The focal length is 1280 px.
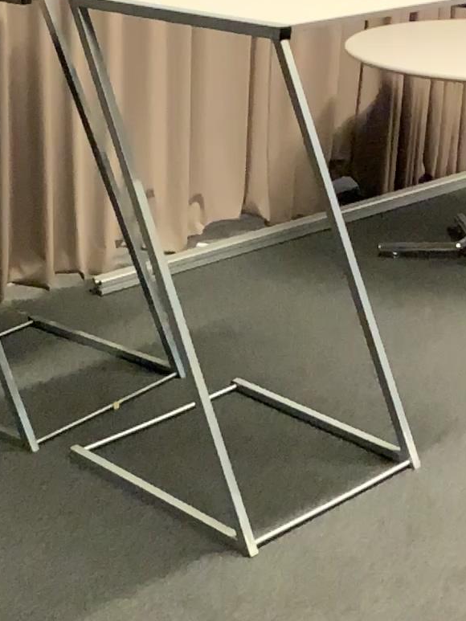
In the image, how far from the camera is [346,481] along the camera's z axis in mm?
2988

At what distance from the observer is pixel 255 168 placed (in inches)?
180

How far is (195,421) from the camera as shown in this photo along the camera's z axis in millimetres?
3187

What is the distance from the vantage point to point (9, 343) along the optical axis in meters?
3.68

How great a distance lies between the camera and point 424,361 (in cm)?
365

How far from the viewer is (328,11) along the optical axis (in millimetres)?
2551

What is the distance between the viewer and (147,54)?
4181 millimetres

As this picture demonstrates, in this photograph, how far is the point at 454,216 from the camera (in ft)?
16.2

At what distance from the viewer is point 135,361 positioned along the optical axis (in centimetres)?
357
